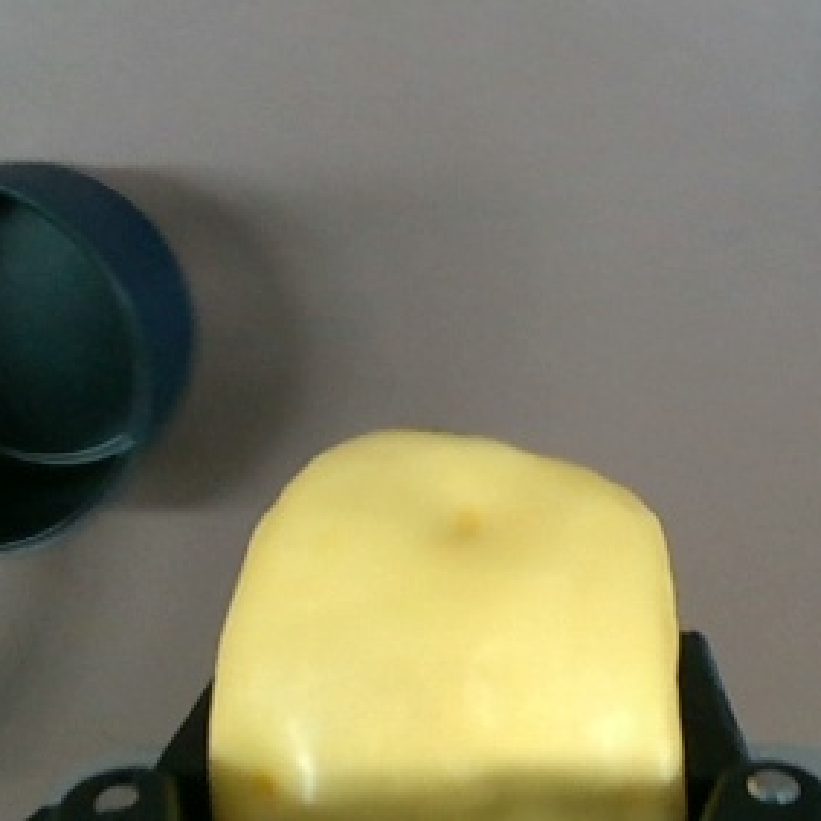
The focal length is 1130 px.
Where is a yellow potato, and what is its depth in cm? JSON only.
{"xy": [448, 712], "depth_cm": 11.1}
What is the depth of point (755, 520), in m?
0.558
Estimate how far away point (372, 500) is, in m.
0.127
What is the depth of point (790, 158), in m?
0.523
